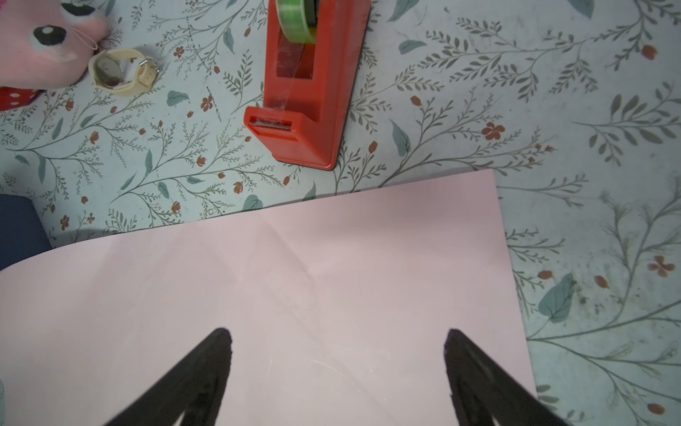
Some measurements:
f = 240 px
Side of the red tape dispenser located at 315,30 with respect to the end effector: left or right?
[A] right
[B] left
[B]

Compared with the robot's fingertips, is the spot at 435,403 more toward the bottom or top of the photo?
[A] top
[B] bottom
[B]

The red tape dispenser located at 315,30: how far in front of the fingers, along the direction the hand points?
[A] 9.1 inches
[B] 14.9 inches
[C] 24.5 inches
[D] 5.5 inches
[D]

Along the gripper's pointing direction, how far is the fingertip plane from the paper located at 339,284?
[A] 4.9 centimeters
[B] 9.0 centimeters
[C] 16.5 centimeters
[B]

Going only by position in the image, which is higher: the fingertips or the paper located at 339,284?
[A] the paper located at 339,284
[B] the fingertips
[A]

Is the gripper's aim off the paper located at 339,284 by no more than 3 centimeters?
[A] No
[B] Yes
[A]

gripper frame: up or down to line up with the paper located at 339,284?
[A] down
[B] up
[A]

